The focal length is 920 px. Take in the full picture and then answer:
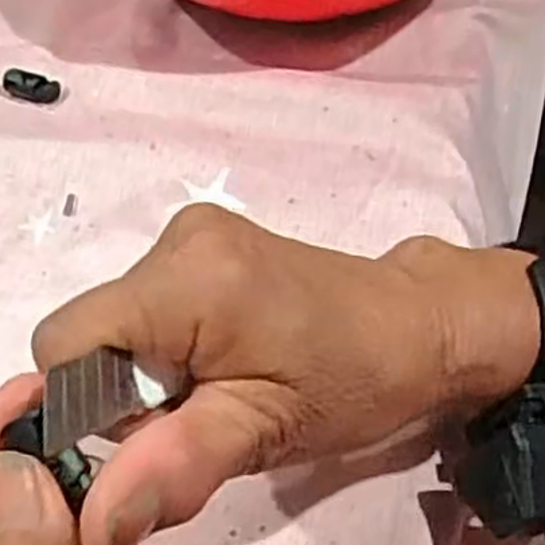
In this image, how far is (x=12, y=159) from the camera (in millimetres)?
424

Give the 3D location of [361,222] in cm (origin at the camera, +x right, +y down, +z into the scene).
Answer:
(3.9, -2.2, 39.7)

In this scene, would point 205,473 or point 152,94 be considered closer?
point 205,473

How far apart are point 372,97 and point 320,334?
0.724ft

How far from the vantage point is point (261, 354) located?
0.236 meters

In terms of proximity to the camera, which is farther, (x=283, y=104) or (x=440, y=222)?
(x=283, y=104)

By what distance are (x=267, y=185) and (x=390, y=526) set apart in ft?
0.559

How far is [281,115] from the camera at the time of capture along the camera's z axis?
0.438 metres

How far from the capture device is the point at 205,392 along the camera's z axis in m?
0.240

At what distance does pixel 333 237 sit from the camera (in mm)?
396

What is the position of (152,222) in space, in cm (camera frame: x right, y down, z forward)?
(-5.1, -2.2, 40.6)

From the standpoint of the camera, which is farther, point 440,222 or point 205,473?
point 440,222

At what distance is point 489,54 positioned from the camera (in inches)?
19.32

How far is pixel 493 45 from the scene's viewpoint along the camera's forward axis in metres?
0.495

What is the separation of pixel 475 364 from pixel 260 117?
0.206 m

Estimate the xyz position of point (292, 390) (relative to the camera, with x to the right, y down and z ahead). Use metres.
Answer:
(0.006, 0.031, 0.240)

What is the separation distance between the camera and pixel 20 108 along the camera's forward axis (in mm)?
453

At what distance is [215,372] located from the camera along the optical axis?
0.786 feet

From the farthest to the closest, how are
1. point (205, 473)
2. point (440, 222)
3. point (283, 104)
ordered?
point (283, 104)
point (440, 222)
point (205, 473)

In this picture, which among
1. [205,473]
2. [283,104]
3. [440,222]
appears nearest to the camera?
[205,473]

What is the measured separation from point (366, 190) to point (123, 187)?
0.355ft

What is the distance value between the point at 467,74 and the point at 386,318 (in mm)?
237

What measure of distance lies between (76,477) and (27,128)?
26.2 centimetres
